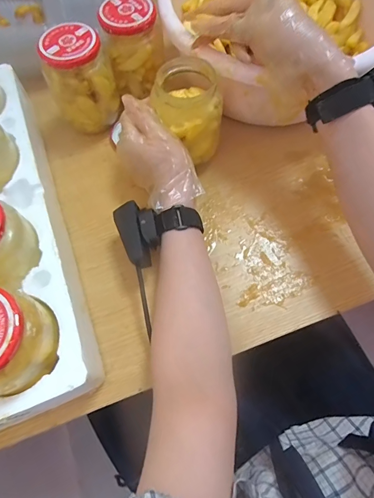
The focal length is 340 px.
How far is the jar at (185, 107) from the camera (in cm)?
40.4
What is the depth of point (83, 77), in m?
0.40
